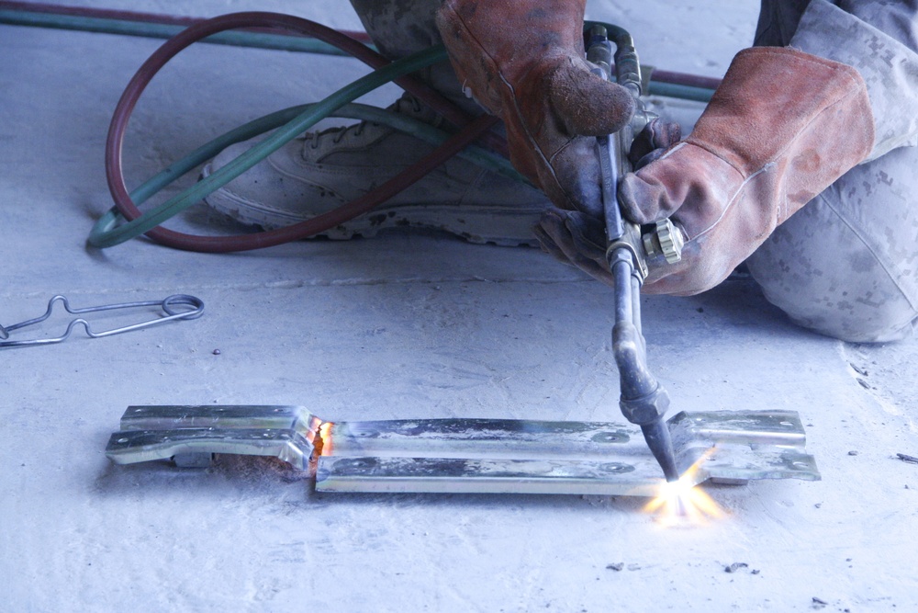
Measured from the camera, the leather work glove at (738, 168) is 100.6 cm away.
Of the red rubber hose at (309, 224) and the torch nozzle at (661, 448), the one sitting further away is the red rubber hose.
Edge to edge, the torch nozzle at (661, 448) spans 1.5 cm.
